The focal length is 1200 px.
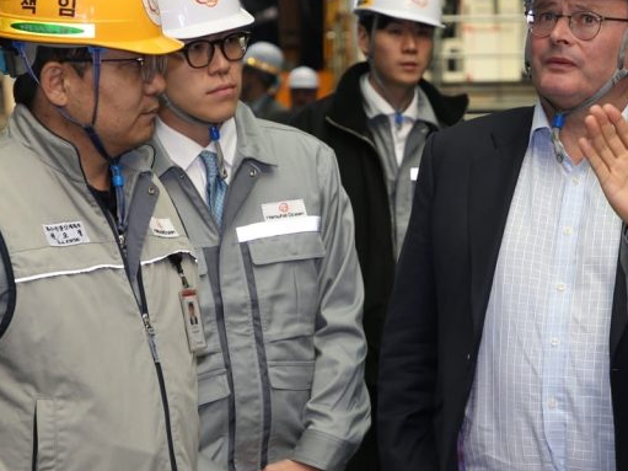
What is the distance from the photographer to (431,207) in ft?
9.27

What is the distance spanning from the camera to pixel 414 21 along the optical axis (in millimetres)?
4639

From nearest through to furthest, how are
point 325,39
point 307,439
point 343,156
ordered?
1. point 307,439
2. point 343,156
3. point 325,39

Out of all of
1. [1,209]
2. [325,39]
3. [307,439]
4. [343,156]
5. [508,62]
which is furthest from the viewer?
[325,39]

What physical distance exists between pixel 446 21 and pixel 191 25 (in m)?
7.37

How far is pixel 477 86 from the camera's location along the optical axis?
10725 mm

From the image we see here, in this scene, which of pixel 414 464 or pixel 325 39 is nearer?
pixel 414 464

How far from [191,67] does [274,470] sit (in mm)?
1053

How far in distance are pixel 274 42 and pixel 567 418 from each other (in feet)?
70.3

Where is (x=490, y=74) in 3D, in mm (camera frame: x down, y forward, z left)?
(-1436, 10664, -1578)

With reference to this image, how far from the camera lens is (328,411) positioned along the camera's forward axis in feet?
9.73

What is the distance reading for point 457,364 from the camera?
265 centimetres

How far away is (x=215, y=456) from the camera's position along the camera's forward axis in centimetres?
293

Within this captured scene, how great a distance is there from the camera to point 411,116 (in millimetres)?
4524

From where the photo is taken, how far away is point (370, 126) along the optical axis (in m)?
4.46

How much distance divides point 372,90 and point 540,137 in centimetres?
182

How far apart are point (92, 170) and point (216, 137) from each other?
635 mm

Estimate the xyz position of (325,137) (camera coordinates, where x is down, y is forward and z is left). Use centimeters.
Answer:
(-35, 430, -4)

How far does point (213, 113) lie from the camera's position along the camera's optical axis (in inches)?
123

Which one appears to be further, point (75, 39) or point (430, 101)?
point (430, 101)

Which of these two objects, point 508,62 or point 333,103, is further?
point 508,62

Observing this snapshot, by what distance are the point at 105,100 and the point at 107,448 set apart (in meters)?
0.71

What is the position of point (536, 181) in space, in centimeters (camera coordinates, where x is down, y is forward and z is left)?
(-12, 274, -51)
